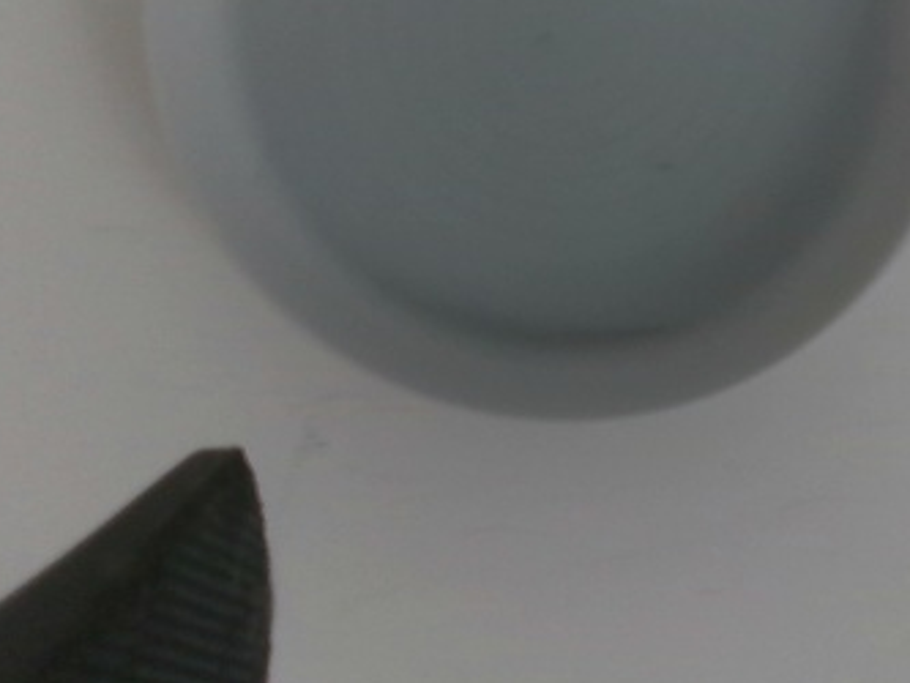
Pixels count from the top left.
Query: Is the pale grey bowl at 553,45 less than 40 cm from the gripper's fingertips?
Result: yes
